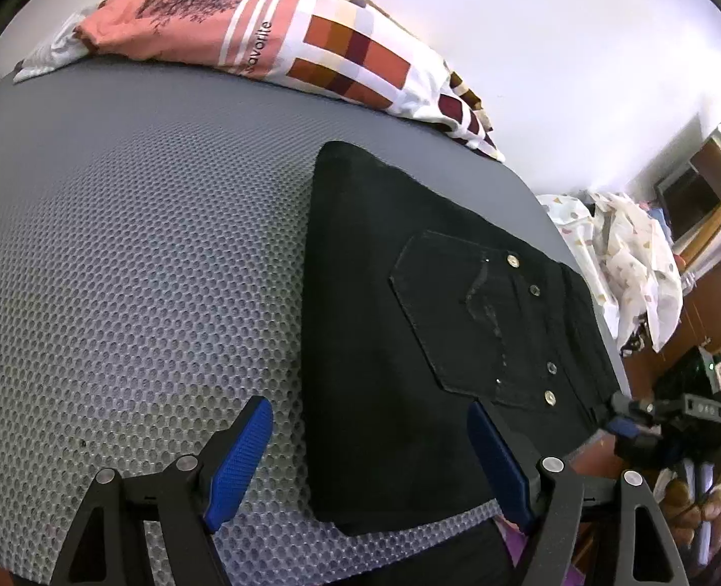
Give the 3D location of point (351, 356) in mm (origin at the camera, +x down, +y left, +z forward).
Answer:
(31, 4, 147)

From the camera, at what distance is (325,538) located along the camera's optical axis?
4.23 inches

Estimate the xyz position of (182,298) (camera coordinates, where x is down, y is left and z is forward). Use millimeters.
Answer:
(1, 92, 141)

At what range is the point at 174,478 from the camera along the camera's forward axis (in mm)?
59

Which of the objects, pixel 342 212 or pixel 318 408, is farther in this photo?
pixel 342 212

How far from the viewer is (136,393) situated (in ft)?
0.348

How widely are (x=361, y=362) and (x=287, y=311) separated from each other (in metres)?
0.052

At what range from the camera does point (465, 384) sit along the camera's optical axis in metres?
0.158

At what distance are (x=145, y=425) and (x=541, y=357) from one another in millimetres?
250

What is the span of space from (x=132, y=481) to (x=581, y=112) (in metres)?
1.069

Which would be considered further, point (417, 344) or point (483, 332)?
point (483, 332)

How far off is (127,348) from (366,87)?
1.390ft

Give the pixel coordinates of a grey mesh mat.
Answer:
(141,278)

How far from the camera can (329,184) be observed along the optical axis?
20.6 centimetres

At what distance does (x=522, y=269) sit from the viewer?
0.760 feet

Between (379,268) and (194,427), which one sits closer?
(194,427)

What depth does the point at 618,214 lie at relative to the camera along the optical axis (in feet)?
2.418

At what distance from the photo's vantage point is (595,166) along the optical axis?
781 mm
